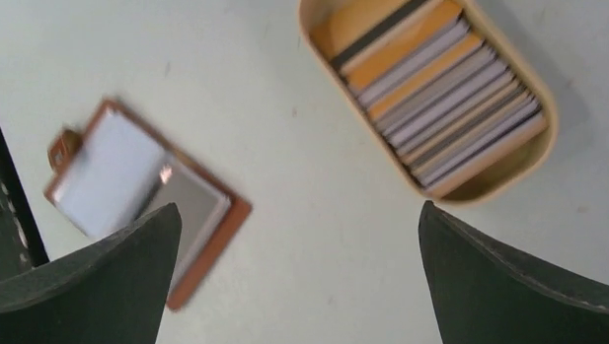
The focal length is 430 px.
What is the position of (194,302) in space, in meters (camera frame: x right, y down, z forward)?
(-0.087, 0.103, 0.337)

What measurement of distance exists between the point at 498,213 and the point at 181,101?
0.846ft

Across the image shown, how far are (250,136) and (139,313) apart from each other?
0.23 metres

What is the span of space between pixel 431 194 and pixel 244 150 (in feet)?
0.49

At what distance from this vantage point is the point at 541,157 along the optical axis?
252 mm

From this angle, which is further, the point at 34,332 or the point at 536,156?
the point at 536,156

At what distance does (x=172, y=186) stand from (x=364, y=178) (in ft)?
0.49

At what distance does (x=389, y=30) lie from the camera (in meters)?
0.28

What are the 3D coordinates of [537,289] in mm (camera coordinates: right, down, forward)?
(43, 22, 79)

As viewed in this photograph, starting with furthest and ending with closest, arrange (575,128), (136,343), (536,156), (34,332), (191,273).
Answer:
(191,273) → (575,128) → (536,156) → (136,343) → (34,332)

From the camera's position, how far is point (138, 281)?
11.0 cm

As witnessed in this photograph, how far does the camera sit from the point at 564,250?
28.8 centimetres

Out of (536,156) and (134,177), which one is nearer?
(536,156)

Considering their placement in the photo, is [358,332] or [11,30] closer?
[358,332]

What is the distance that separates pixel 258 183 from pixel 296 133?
0.05m

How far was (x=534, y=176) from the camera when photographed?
294 mm

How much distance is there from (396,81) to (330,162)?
80mm

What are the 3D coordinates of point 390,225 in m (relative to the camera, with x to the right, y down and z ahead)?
(0.062, 0.039, 0.311)

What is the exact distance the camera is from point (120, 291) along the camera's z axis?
10.0 cm

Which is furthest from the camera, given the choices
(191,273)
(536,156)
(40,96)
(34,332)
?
(40,96)

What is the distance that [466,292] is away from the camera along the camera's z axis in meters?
0.11

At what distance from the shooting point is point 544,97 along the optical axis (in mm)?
256

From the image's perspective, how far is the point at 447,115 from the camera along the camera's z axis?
266 mm
